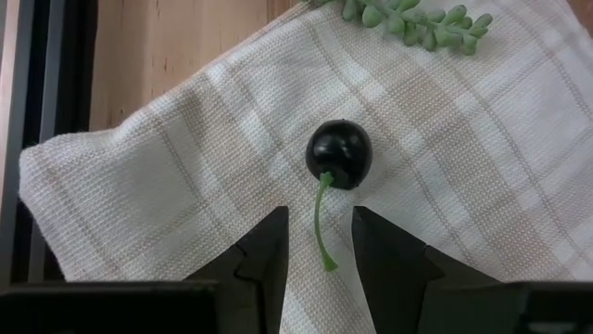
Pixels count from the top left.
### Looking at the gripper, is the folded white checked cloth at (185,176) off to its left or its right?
left

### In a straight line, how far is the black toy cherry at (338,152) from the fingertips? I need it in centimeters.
approximately 2.6 cm

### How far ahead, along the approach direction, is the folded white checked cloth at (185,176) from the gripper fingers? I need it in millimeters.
approximately 13 mm

